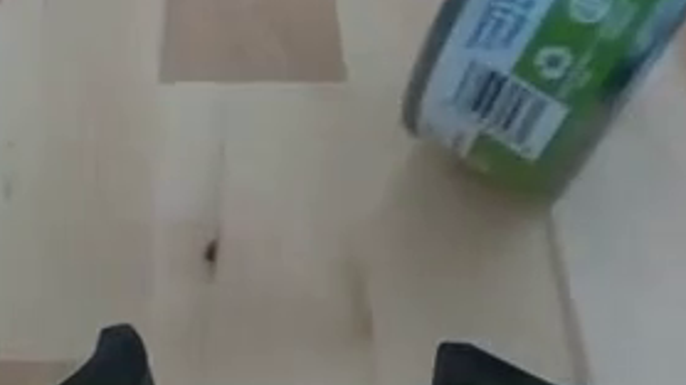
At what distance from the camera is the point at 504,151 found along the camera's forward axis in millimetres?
155

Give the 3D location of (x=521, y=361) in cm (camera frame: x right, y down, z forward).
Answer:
(3.5, 3.4, 16.7)

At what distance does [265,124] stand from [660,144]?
0.095 m

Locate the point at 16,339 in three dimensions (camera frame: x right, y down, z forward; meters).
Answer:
(-0.066, 0.030, 0.153)

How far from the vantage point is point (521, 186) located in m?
0.162

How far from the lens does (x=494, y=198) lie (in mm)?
189

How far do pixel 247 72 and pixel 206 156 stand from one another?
0.028 metres

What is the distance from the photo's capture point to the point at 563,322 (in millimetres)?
173

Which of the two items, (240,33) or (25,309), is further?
(240,33)

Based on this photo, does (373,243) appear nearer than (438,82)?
No

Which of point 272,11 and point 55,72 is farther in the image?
point 272,11

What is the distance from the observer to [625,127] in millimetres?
208

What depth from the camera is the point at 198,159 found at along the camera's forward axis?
0.185 metres

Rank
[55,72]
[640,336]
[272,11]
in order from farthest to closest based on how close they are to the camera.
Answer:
[272,11], [55,72], [640,336]

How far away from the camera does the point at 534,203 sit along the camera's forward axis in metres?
0.190

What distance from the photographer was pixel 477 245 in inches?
7.15

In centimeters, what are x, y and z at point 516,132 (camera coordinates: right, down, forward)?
(3.0, -1.1, 15.1)

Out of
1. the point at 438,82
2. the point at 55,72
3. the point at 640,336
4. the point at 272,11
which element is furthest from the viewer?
the point at 272,11

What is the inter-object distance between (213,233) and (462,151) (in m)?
0.055

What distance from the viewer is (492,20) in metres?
0.142

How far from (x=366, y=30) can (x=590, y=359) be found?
0.327ft

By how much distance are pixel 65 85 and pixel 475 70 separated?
102mm

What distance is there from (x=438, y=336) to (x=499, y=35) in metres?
0.062
